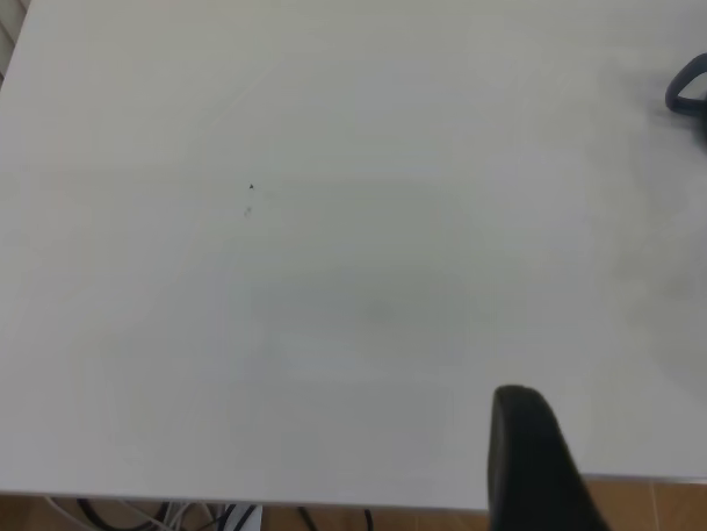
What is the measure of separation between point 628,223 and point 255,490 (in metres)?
0.34

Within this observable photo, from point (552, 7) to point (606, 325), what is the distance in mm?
309

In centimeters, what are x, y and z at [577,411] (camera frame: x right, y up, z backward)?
(15.2, -9.9, -48.2)

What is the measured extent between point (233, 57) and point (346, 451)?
36.0 cm

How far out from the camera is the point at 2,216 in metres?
0.57

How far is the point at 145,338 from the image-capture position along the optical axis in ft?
1.69

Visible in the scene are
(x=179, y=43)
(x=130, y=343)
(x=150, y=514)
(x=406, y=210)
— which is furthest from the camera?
(x=150, y=514)

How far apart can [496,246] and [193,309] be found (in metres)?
0.23

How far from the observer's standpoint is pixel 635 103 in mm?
596

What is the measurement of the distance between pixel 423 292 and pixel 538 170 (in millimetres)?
143

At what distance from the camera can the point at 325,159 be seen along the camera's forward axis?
0.58 metres

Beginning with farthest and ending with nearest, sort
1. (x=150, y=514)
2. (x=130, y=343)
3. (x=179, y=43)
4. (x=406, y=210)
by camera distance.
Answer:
(x=150, y=514), (x=179, y=43), (x=406, y=210), (x=130, y=343)

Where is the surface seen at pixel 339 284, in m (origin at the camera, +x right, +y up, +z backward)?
(-0.010, -0.014, -0.531)

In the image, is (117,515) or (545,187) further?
(117,515)

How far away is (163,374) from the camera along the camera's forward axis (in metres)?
0.50

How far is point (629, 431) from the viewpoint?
1.556 feet

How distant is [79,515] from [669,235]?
135.0 cm

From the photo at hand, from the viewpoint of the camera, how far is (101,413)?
1.617 feet

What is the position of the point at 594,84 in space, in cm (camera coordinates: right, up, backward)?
(20.5, 15.4, -60.7)

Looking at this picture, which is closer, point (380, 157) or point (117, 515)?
point (380, 157)

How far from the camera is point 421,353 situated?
0.50 metres

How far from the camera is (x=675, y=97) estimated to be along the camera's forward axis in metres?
0.56

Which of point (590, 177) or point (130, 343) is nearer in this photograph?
point (130, 343)
